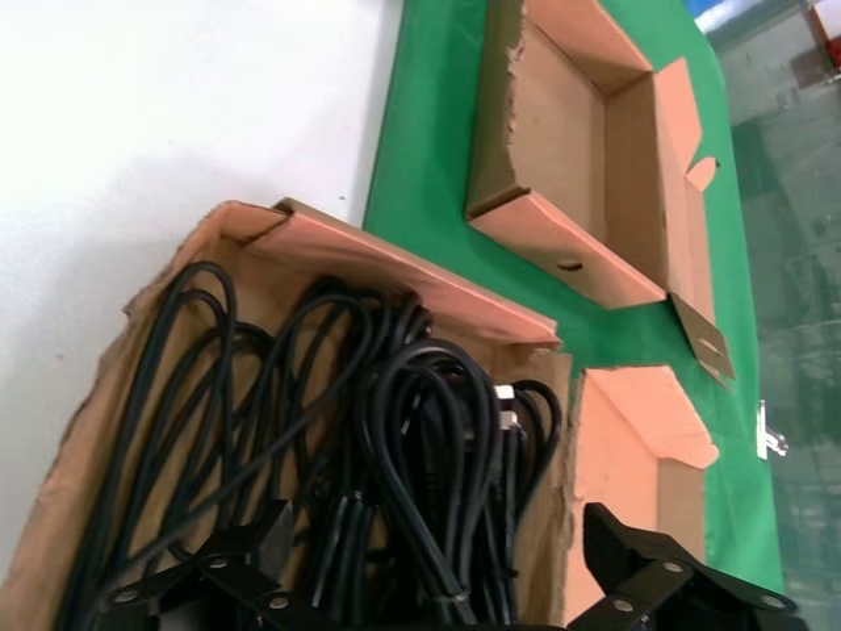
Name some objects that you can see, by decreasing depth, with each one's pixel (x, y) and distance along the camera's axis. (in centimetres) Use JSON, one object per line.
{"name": "open cardboard box", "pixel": [584, 168], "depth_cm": 46.2}
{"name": "open cardboard box", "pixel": [643, 451], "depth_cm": 40.3}
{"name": "green tablecloth", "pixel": [417, 201], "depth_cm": 31.8}
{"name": "open cardboard box", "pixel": [270, 255], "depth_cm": 23.9}

